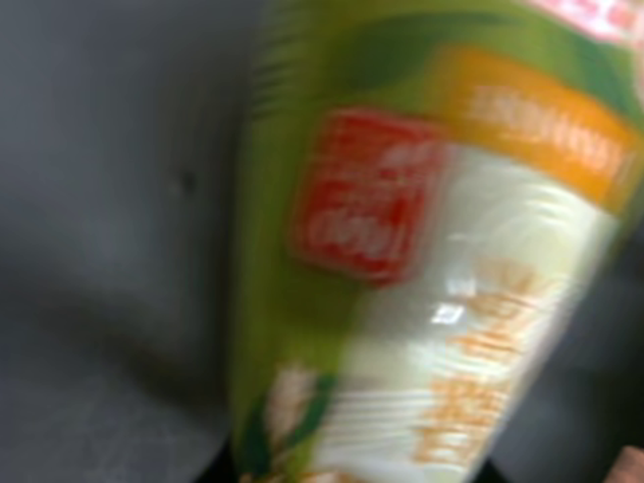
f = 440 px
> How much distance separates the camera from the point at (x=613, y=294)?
4.0 inches
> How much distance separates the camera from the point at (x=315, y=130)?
2.4 inches
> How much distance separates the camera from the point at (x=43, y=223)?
3.7 inches
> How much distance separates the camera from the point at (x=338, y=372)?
2.4 inches
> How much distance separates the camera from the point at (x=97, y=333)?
3.8 inches
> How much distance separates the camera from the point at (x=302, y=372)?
2.5 inches
